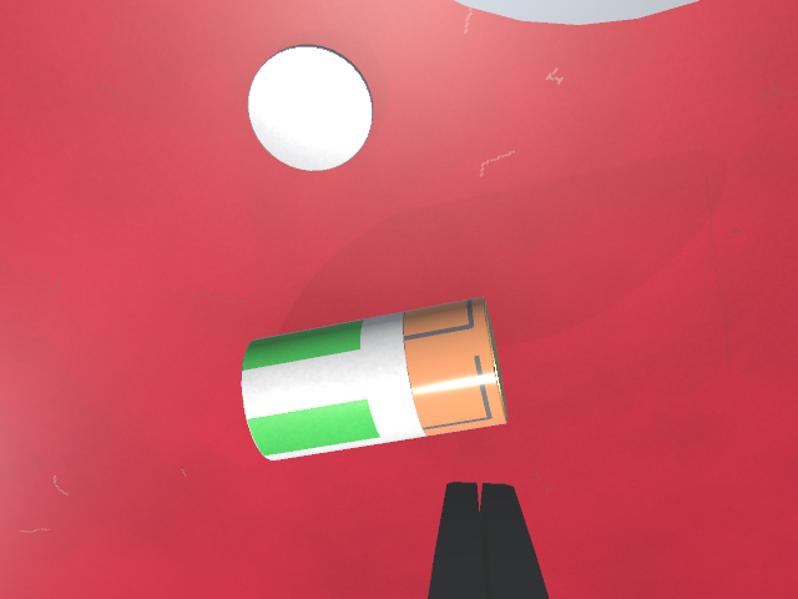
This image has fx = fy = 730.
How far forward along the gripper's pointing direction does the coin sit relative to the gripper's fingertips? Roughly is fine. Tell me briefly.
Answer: Looks like 4 centimeters.
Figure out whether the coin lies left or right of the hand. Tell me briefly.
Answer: Left for the coin.
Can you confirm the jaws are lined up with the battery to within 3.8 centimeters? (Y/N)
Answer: Y
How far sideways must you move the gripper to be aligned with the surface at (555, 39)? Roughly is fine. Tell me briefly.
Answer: Should be 1 centimeter right.
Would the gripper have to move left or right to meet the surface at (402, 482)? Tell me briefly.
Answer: Left, that's it.
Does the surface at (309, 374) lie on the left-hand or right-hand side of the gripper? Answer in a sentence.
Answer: Pretty sure it's left.
